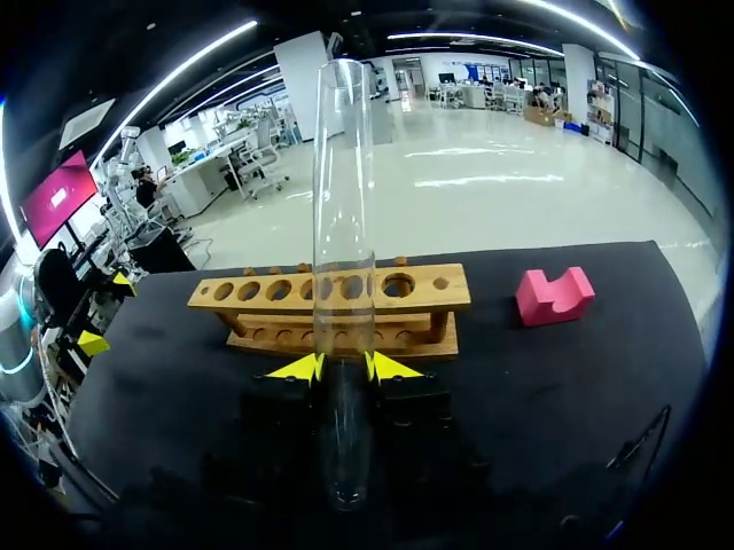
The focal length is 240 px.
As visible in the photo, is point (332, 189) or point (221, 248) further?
point (221, 248)

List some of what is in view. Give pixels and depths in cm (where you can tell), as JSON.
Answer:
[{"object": "wooden rack", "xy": [419, 300], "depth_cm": 14.5}, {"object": "test tube", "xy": [345, 229], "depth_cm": 9.6}, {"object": "counter", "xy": [551, 414]}, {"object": "pink block", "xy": [553, 293], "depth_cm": 16.9}]

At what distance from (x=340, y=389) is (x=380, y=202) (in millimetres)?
2075

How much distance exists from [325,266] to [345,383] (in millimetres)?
49

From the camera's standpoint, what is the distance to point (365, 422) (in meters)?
0.083

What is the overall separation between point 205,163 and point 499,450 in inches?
156.80

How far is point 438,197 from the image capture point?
6.387 ft

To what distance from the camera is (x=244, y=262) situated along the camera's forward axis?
177.8 centimetres

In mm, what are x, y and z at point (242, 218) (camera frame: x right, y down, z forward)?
(-1192, -532, 2410)

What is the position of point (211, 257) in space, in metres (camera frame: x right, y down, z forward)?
(-1.294, -0.092, 1.966)

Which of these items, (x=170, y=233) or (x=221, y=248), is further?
(x=221, y=248)

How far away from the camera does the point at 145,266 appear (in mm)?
1373

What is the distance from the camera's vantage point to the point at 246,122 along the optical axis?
3.602 m

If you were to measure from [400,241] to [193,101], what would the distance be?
21.720 ft

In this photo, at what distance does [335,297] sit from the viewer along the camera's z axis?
96mm

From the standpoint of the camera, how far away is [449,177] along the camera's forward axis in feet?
7.192

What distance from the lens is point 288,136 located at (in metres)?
4.470
